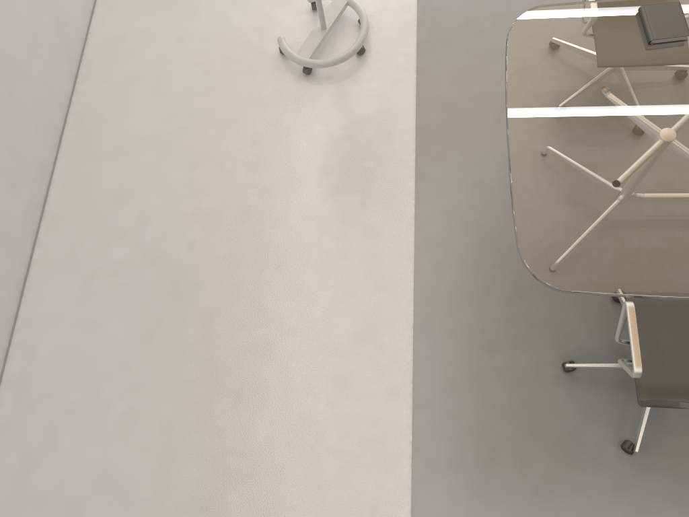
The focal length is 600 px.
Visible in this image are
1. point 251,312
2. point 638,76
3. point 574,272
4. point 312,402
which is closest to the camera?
point 574,272

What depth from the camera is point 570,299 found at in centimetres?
287

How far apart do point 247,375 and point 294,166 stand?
45.8 inches

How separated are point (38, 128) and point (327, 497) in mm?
2525

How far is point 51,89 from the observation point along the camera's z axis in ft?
11.4

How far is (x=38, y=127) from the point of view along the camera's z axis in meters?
3.34

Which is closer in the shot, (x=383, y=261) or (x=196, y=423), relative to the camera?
(x=196, y=423)

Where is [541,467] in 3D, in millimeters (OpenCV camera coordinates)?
(869, 919, 2625)

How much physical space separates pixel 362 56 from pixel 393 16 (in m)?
0.34

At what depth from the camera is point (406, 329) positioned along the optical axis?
115 inches

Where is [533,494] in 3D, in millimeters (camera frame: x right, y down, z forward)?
(820, 1024, 2591)

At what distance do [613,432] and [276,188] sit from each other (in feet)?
6.70

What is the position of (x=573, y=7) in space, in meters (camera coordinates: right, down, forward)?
(1.00, -1.09, 2.60)

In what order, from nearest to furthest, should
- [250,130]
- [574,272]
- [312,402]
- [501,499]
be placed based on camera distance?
[574,272]
[501,499]
[312,402]
[250,130]

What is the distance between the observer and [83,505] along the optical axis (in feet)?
9.15

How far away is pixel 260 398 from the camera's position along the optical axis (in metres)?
2.87

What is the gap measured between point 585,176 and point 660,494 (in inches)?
55.2

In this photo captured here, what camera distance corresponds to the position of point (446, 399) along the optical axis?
109 inches

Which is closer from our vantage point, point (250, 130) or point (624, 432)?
point (624, 432)

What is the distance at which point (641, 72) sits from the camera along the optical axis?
245 centimetres

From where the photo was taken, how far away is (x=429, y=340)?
2878mm

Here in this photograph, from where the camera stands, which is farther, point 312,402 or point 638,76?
point 312,402

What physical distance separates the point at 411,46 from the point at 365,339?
5.79ft
